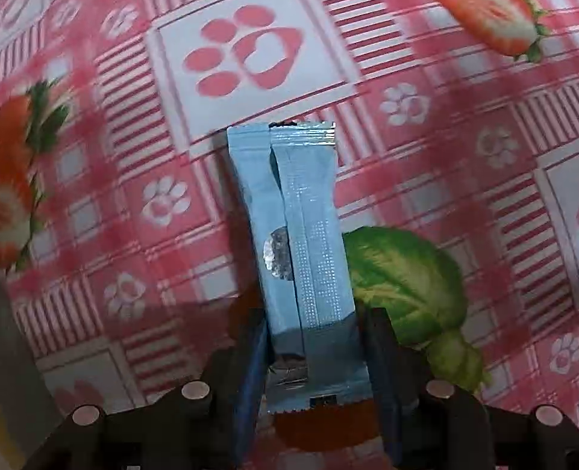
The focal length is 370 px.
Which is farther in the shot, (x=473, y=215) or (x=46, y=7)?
(x=46, y=7)

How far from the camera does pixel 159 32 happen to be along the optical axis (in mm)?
137

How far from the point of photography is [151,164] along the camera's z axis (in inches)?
5.28

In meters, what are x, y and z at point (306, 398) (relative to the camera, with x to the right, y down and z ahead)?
(0.005, 0.052, 0.109)

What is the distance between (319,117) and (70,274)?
0.118 metres

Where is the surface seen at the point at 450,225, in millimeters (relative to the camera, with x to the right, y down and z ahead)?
(58, -3, 125)

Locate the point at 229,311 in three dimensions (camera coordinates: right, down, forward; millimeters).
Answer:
(-21, 27, 129)

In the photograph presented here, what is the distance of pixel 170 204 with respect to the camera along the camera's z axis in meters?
0.133

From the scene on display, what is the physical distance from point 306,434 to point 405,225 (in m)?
0.085

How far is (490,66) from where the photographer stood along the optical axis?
0.416ft

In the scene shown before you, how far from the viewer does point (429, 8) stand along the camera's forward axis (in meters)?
0.130

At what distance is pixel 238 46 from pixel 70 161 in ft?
0.281

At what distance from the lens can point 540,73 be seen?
4.92 inches

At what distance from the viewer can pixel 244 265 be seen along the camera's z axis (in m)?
0.129

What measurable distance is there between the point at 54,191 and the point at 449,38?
0.592 feet

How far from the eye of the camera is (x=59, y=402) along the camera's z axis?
133 millimetres

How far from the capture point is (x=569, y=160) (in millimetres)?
122

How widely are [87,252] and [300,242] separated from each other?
8.8cm

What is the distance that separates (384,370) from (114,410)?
4.55 inches

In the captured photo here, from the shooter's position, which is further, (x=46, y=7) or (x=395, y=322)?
(x=46, y=7)
